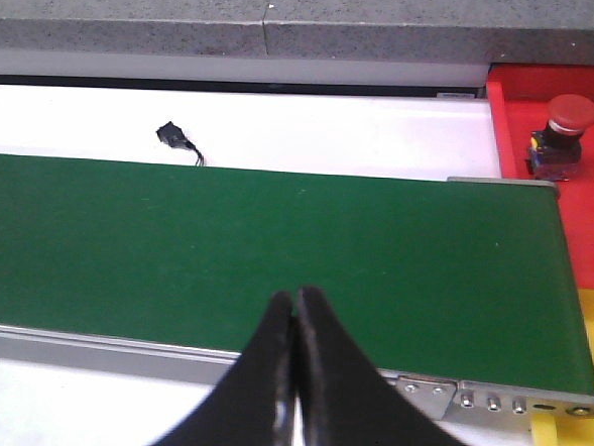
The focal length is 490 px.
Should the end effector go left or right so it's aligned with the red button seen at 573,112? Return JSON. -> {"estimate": "right"}
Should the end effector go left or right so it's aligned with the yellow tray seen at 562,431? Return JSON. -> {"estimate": "right"}
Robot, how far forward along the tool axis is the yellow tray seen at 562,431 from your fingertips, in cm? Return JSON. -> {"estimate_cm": 14.4}
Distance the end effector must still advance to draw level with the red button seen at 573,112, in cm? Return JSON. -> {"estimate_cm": 28.5}
